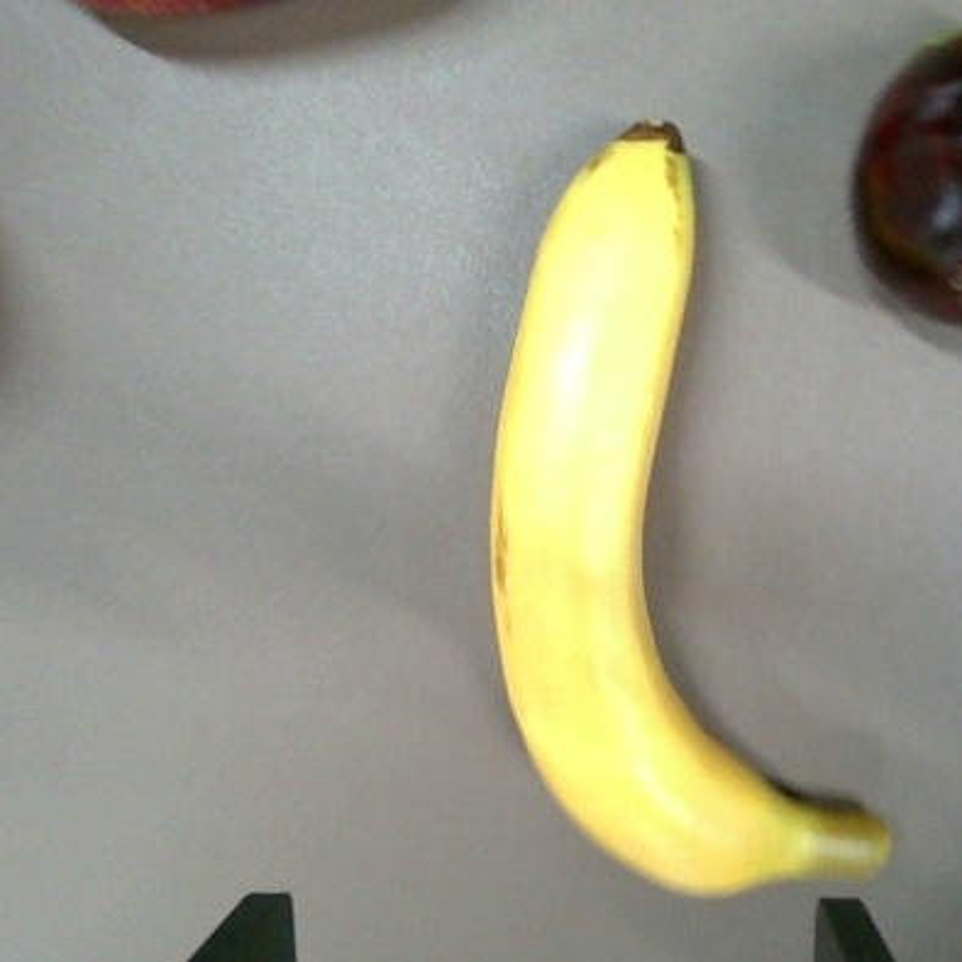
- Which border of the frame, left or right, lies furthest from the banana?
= left
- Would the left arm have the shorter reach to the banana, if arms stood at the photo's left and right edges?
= no
